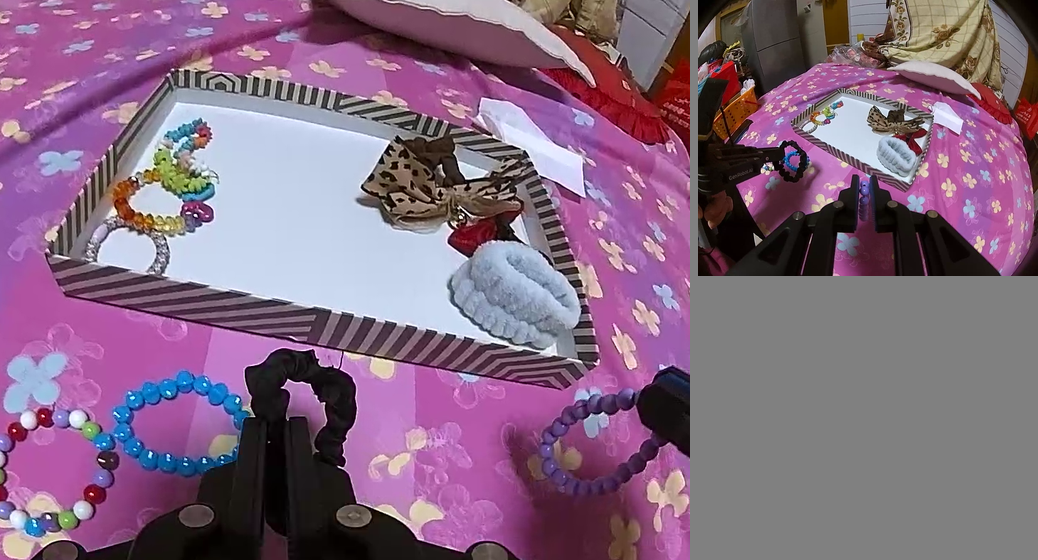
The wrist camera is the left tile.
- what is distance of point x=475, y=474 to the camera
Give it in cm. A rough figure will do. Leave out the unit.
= 22
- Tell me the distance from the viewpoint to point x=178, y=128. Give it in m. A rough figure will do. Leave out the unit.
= 0.33
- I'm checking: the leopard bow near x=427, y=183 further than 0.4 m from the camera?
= No
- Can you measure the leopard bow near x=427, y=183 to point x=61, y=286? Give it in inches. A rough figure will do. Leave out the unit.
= 10
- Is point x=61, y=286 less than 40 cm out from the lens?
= Yes
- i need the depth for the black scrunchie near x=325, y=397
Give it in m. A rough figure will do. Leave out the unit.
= 0.15
